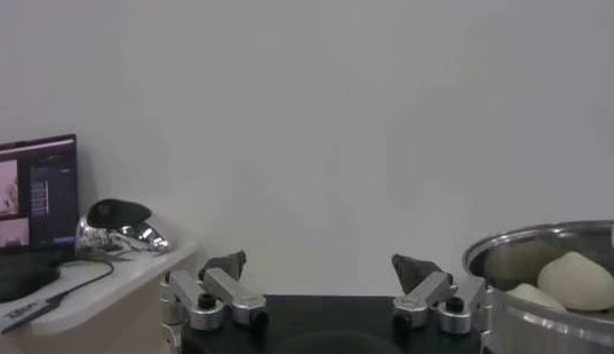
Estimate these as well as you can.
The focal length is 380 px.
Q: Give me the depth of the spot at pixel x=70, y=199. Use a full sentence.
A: The depth of the spot at pixel x=70, y=199 is 78.9 centimetres.
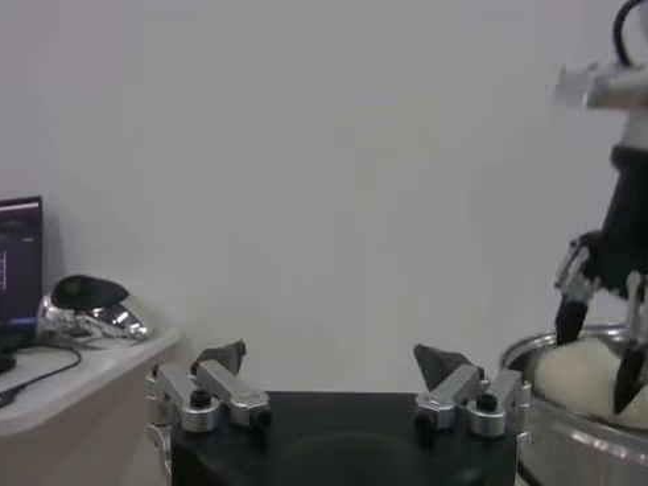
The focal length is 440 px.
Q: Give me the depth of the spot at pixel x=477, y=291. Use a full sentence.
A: The depth of the spot at pixel x=477, y=291 is 66.9 centimetres.
